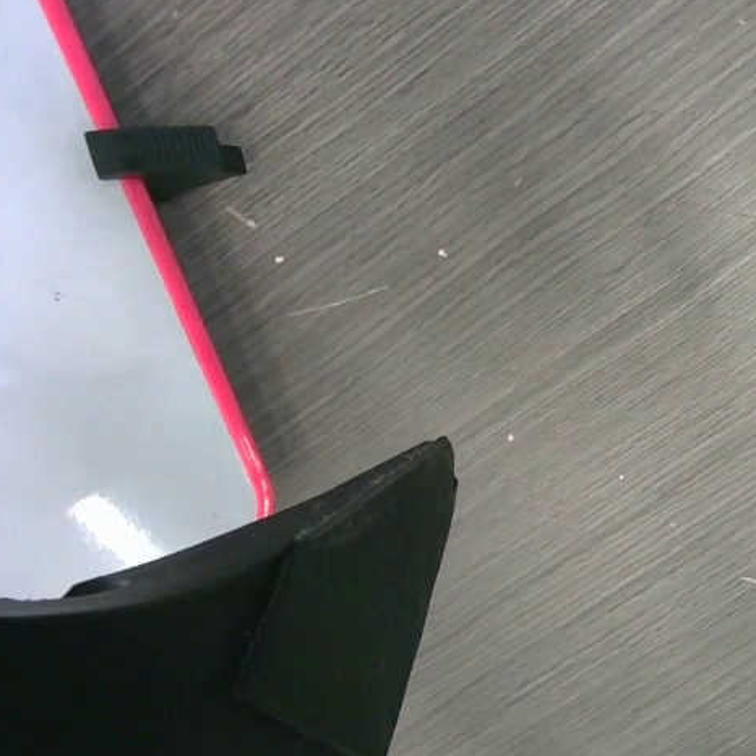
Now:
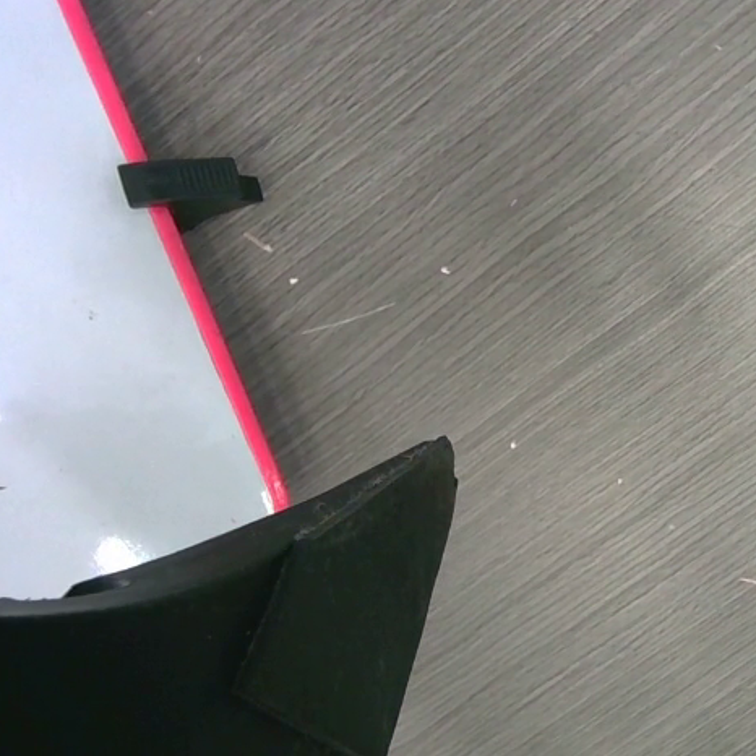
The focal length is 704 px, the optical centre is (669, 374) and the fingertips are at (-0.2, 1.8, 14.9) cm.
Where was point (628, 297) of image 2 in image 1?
[636, 287]
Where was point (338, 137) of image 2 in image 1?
[328, 105]
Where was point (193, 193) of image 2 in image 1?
[169, 165]
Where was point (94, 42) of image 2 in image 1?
out of view
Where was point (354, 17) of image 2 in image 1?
out of view
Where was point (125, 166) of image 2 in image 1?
[93, 133]
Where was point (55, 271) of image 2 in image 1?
[18, 246]
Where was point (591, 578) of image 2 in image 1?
[588, 574]
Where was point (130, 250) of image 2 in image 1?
[100, 226]
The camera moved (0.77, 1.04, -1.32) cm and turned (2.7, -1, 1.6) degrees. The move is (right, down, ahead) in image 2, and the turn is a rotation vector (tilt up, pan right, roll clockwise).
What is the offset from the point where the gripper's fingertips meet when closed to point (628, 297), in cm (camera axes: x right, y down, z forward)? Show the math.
In image 1: (636, 287)
Lens distortion: small
Corrected for the turn = (636, 287) rotated by (-2.7, 1, -1.6) degrees = (646, 321)
Parallax in y = 321 − 297 = 24 px
Pixels from centre = 321 − 374 = -53 px
Depth = (focal length × move down − pixels from centre × move ahead) ÷ parallax = (704 × 1.04 − (-53) × (-1.32)) ÷ 24 = (732.16 − 69.96) ÷ 24 = 662.2 ÷ 24 = 27.6 cm
Right of the camera = (x − centre x) × depth ÷ focal length = (628 − 669) × 27.6 ÷ 704 = -1.6 cm
Down from the camera = (y − centre y) × depth ÷ focal length = (297 − 374) × 27.6 ÷ 704 = -3.0 cm
From the fingertips = (right, down, depth) − fingertips = (-1.6, -3.0, 27.6) − (-0.2, 1.8, 14.9) = (-1.4, -4.8, 12.7) cm
If I closed now, would that point be between the fingertips? no
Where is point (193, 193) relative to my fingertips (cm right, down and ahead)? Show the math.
In image 1: (169, 165)
Lens distortion: small
Corrected for the turn = (169, 165) rotated by (-2.7, 1, -1.6) degrees = (188, 216)
Parallax in y = 216 − 193 = 23 px
Pixels from centre = 216 − 374 = -158 px
Depth = (focal length × move down − pixels from centre × move ahead) ÷ parallax = (704 × 1.04 − (-158) × (-1.32)) ÷ 23 = (732.16 − 208.56) ÷ 23 = 523.6 ÷ 23 = 22.8 cm
Right of the camera ≈ -15.7 cm
Down from the camera ≈ -5.9 cm
From the fingertips = (right, down, depth) − fingertips = (-15.7, -5.9, 22.8) − (-0.2, 1.8, 14.9) = (-15.5, -7.7, 7.9) cm
If I closed now, would that point be between the fingertips? no
